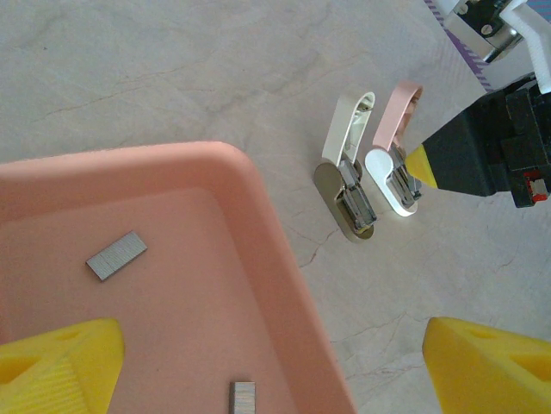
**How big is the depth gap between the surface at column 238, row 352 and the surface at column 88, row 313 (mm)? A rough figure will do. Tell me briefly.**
That's about 26 mm.

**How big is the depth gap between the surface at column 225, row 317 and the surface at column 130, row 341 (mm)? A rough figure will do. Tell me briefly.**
That's about 26 mm.

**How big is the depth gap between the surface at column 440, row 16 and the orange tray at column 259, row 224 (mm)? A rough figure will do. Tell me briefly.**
That's about 362 mm.

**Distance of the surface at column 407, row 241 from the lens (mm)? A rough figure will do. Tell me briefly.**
Estimated at 288 mm.

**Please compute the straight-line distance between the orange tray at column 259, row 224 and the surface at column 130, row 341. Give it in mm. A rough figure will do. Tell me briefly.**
~86 mm

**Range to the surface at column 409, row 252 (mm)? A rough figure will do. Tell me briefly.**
285 mm or so.

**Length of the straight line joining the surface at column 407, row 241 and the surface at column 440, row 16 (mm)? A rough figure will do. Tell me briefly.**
~456 mm

